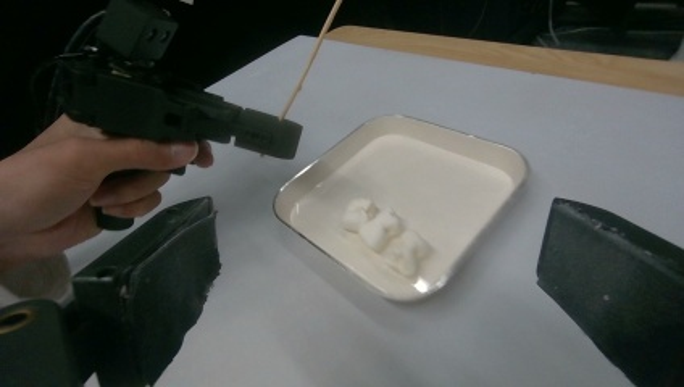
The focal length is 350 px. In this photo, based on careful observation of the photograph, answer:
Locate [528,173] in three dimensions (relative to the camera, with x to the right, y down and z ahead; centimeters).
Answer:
(12.6, -1.3, 23.5)

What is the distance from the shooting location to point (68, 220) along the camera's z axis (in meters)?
0.22

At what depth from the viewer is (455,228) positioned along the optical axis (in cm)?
23.8

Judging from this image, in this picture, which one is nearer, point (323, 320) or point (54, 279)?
point (323, 320)

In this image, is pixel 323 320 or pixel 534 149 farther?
pixel 534 149

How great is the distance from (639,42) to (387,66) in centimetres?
161.7

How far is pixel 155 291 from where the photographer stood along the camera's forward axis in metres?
0.06

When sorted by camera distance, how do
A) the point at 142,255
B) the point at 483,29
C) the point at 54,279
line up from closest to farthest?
1. the point at 142,255
2. the point at 54,279
3. the point at 483,29

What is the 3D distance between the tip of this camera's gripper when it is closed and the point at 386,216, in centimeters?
12.7

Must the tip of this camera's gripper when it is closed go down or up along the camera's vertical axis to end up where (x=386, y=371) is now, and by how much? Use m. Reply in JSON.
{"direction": "down", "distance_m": 0.088}

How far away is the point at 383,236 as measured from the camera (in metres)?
0.23

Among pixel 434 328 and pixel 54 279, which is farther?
pixel 54 279

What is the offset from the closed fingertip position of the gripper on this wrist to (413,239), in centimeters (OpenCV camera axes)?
(3.8, 2.3, 11.3)

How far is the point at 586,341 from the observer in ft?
0.57

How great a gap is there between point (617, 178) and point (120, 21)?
32.3cm

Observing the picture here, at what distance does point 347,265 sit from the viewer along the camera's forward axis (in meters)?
0.24

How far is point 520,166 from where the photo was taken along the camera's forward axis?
24.6cm

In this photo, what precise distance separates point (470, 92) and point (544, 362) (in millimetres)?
264

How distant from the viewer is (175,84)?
0.743ft

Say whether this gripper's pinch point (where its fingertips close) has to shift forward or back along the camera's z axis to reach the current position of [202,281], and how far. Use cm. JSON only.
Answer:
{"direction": "back", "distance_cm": 3.2}

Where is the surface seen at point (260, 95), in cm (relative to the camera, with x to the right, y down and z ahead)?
(-10.8, -13.0, 47.0)

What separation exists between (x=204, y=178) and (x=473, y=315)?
28.3 centimetres

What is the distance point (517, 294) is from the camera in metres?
0.20

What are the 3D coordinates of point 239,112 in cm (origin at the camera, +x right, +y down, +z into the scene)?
(-6.3, -5.0, 21.8)

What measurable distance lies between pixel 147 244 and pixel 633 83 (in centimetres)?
42.4

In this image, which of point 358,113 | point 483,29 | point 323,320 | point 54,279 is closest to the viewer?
point 323,320

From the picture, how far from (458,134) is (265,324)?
0.20 metres
